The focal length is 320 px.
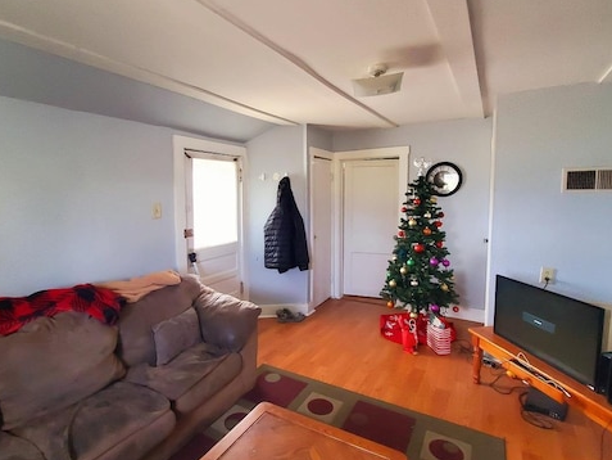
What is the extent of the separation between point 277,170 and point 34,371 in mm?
2701

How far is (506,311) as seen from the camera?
2.40 metres

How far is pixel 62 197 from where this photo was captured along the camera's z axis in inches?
81.4

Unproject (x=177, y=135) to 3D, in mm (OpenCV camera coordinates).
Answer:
(-1171, -859, 2806)

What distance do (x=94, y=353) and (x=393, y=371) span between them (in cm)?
214

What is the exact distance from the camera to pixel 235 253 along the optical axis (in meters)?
3.62

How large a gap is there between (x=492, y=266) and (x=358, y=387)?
147cm

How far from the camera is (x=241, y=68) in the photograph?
190 centimetres

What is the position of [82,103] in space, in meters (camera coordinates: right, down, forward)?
(-1.51, -0.86, 2.06)

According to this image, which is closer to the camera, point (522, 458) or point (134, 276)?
point (522, 458)

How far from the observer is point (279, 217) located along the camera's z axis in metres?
3.47

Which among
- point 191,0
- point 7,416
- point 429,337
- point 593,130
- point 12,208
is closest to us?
point 191,0

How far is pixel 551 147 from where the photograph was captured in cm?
243

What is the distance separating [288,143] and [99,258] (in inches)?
85.8

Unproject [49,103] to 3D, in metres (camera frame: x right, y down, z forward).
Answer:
(-1.66, -0.82, 1.95)

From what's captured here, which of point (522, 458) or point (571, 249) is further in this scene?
point (571, 249)

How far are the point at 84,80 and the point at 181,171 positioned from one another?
3.56 ft

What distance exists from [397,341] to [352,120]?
2305 mm

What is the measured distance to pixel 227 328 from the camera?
2.25 m

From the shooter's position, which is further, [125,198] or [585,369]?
[125,198]

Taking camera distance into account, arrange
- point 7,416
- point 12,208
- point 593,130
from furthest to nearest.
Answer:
point 593,130 > point 12,208 > point 7,416

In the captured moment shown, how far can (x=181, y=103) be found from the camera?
2.49 meters

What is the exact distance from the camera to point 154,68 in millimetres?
1847
